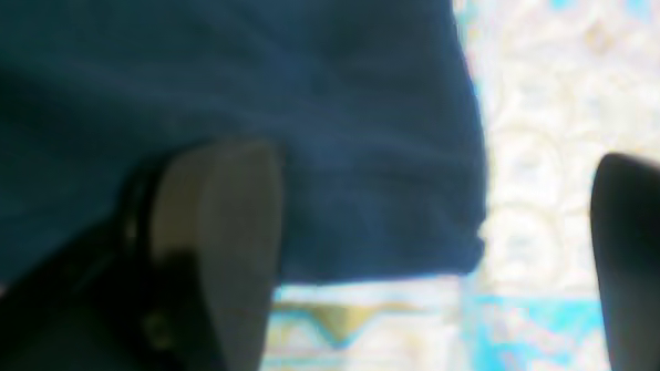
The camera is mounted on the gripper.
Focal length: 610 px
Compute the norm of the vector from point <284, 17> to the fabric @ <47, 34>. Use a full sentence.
The Euclidean distance from point <284, 17> to the fabric @ <47, 34> measures 2.7 inches.

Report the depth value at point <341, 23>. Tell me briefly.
Looking through the camera, point <341, 23> is about 8.2 inches away.

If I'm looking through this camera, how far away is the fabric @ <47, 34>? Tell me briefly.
The depth at the fabric @ <47, 34> is 7.7 inches.

